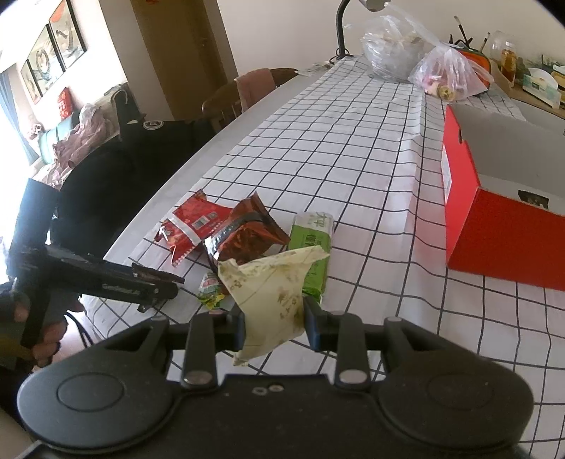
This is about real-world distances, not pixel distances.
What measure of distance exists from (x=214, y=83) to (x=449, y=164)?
2746mm

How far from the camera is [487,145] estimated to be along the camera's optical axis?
0.278 meters

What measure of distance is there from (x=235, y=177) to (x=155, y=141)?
50.0 centimetres

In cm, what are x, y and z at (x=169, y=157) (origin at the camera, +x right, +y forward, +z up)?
(-34.8, 76.7, 26.7)

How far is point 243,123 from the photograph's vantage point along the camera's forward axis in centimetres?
59.3

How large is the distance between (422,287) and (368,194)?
0.499 ft

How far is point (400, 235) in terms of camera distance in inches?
10.66

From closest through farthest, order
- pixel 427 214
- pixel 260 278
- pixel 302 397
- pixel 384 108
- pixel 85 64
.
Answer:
pixel 302 397
pixel 260 278
pixel 427 214
pixel 384 108
pixel 85 64

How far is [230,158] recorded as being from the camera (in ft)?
1.559

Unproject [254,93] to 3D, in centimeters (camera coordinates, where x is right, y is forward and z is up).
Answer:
(-8.7, 89.0, 56.2)

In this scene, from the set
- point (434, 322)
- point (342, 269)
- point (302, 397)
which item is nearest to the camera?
point (302, 397)

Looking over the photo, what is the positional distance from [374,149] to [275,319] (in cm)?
37.8

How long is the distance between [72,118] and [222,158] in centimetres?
268.6

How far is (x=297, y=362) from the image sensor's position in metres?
0.211

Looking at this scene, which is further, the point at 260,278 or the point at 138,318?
the point at 138,318

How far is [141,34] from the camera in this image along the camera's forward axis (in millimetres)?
1415

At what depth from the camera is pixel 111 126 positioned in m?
1.526

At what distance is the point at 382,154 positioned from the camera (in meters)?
0.392

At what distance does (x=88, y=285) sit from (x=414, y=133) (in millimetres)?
529

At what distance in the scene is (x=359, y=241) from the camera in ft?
0.935

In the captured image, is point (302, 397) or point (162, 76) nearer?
point (302, 397)

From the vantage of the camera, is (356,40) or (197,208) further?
(356,40)

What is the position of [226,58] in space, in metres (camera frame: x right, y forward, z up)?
(-0.529, 2.198, 1.868)
